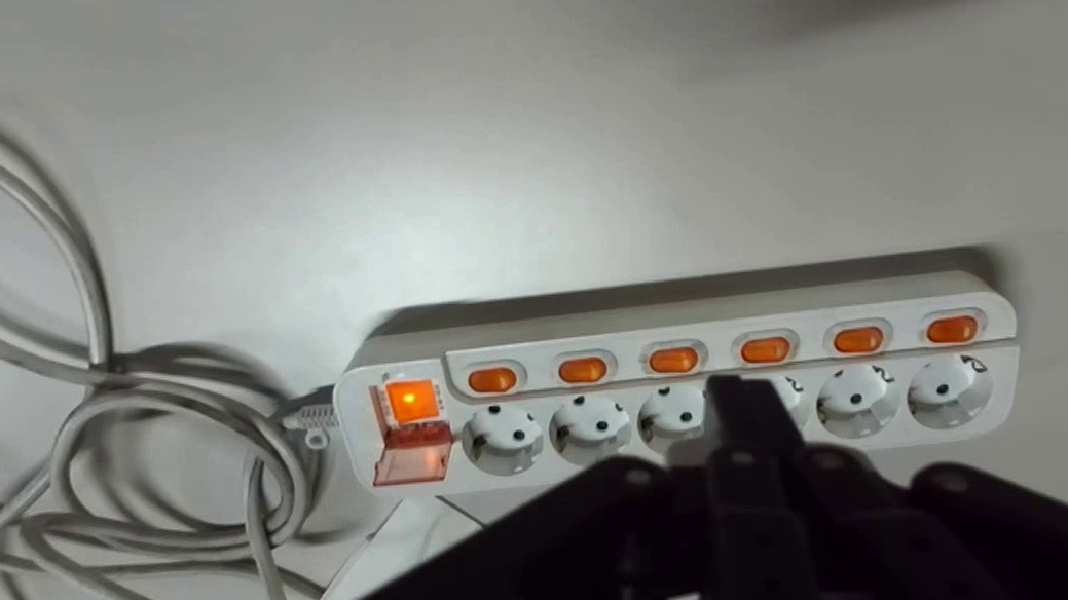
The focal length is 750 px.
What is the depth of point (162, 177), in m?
0.344
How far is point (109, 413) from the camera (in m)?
0.395
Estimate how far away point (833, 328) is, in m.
0.340
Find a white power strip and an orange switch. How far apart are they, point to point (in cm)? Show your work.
White power strip: at (487, 406), depth ~ 35.3 cm
Orange switch: at (949, 329), depth ~ 34.0 cm
Difference in the image plane ~ 21.3 cm
Depth difference = 35.3 - 34.0 = 1.3 cm
Total distance = sqrt(difference in the image plane**2 + depth difference**2) = sqrt(21.3**2 + 1.3**2) = 21.3 cm
